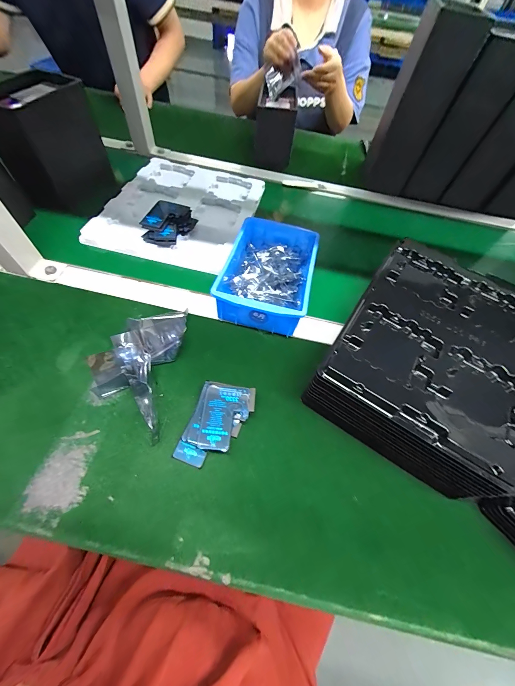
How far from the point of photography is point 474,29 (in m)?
0.439

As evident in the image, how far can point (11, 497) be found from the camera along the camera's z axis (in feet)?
0.868

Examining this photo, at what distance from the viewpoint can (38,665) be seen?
16.9 cm

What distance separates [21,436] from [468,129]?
37.19 inches

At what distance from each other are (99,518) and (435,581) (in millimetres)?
341

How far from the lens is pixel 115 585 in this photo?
0.791ft

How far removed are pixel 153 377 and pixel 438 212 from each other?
2.486 feet

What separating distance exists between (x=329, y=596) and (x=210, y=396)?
0.733 ft

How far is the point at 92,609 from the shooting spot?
8.44 inches

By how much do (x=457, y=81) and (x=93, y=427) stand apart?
0.851 metres

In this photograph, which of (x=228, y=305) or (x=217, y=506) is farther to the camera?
(x=228, y=305)

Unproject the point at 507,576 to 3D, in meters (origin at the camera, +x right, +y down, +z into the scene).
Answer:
(0.255, 0.238, 0.267)

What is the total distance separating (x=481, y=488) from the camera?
260mm

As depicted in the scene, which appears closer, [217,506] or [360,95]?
[217,506]

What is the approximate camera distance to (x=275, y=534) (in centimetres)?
26.7

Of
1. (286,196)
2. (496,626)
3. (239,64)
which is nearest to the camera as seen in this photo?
(496,626)

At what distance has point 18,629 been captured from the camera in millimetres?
182

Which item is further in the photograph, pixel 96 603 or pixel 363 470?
pixel 363 470

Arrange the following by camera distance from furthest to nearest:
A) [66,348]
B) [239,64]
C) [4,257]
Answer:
[239,64], [4,257], [66,348]

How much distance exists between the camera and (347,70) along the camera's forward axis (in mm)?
820

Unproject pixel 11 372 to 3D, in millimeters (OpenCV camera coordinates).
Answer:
(-311, 37, 330)

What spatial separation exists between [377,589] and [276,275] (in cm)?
38.5

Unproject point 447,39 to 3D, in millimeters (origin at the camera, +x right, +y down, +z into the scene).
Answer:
(328, -524, 451)
